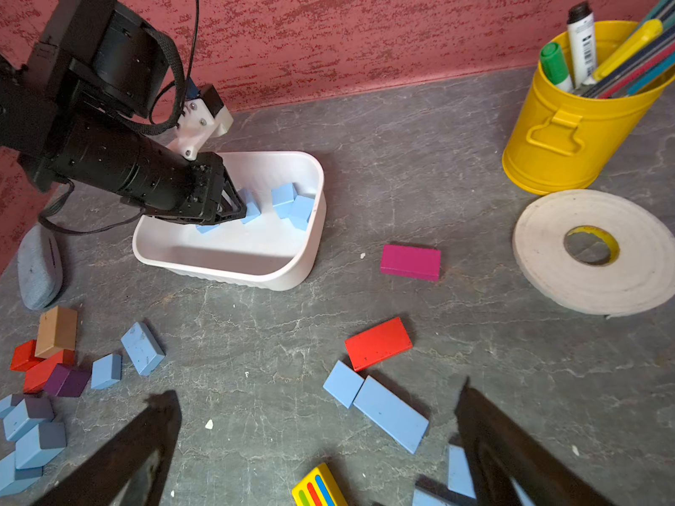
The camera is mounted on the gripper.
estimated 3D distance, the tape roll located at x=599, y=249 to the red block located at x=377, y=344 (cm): 23
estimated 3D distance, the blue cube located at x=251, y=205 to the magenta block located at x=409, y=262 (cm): 22
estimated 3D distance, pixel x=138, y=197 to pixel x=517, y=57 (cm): 53
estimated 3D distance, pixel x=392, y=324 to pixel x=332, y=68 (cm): 39
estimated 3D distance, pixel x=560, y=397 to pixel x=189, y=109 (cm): 43
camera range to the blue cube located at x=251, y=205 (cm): 38
